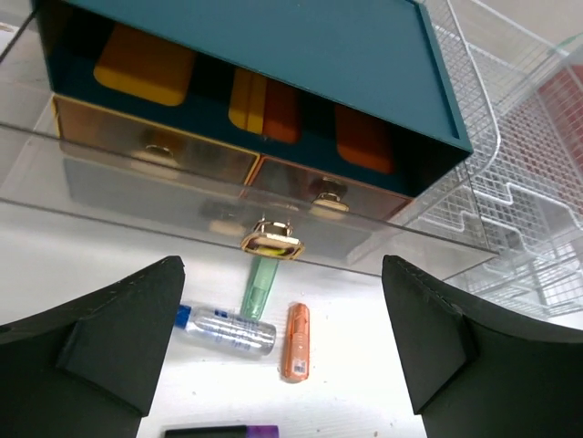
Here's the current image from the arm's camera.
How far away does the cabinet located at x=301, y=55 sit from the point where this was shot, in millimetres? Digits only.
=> 272
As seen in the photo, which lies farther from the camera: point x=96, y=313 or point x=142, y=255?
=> point x=142, y=255
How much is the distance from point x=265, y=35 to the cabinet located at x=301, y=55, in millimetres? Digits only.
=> 30
